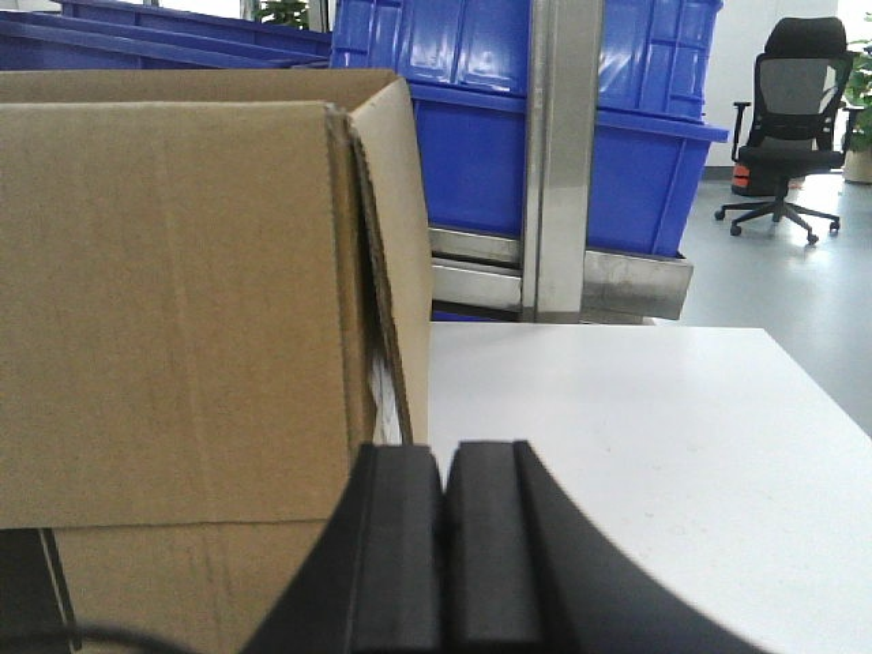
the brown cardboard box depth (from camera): 20.2 centimeters
